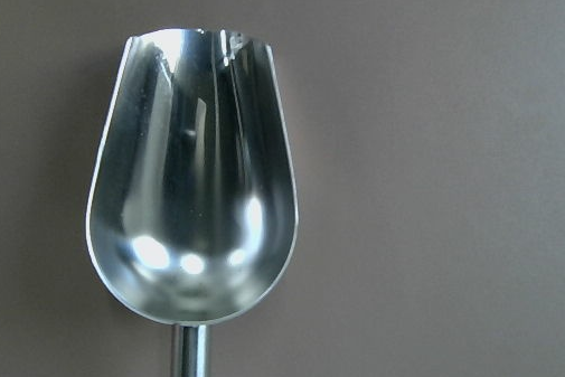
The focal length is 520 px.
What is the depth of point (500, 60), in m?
0.272
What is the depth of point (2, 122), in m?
0.274
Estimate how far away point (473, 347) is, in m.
0.287
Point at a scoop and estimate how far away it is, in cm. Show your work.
Pixel: (191, 216)
Edges: (91, 254), (290, 254)
Size in the image = 290 − 91 = 199 px
Physical size ≈ 9.3 cm
Distance from the camera = focal length × physical size / size in the image = 520 × 9.3 / 199 = 24.3 cm
